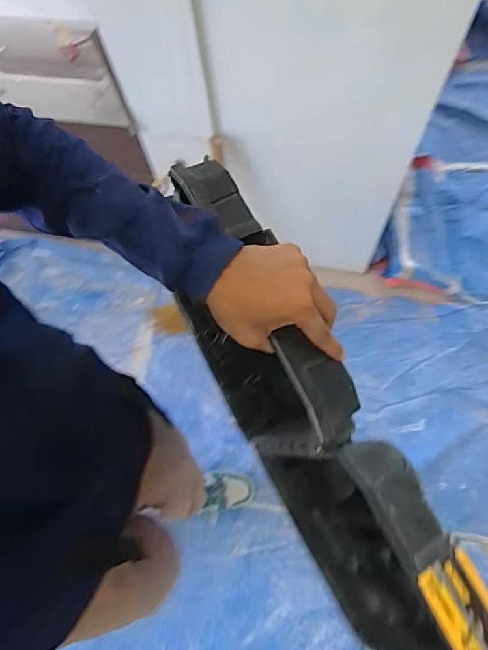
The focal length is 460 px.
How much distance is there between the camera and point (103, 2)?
113.6 cm

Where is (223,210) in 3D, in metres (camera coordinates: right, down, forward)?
(-0.021, -0.123, 0.464)

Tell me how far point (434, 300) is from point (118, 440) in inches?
52.40

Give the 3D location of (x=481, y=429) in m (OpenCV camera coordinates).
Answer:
(0.715, 0.296, 1.454)

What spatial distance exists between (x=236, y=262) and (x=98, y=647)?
137.5 centimetres

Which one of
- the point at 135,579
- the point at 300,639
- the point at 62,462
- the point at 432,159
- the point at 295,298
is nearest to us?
the point at 295,298

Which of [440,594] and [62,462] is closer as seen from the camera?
[440,594]

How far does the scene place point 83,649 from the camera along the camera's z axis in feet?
4.428

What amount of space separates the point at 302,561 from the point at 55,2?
66.36 inches

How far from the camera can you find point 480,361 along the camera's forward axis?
1.515 metres

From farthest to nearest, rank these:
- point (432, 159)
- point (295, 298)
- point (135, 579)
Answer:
point (432, 159)
point (135, 579)
point (295, 298)

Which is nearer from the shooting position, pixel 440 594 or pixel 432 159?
pixel 440 594

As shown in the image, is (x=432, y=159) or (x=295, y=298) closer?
(x=295, y=298)

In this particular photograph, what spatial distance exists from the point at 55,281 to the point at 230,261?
4.852 feet

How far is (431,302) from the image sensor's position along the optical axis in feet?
5.173

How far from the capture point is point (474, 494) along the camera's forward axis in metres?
1.390

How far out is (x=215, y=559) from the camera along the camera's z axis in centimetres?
140.1

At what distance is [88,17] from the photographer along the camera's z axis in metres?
1.172

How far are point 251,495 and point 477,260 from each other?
1.086m

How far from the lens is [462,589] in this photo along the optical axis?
404 millimetres

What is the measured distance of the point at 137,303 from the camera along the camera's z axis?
164.5cm

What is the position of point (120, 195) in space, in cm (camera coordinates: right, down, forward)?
(-10.9, -11.8, 39.5)

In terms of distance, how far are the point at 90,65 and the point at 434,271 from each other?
1253 mm
